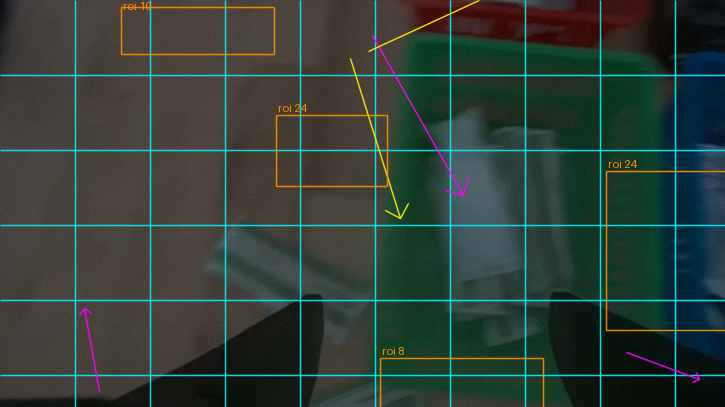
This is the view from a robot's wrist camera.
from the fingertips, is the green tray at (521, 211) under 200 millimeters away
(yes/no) yes
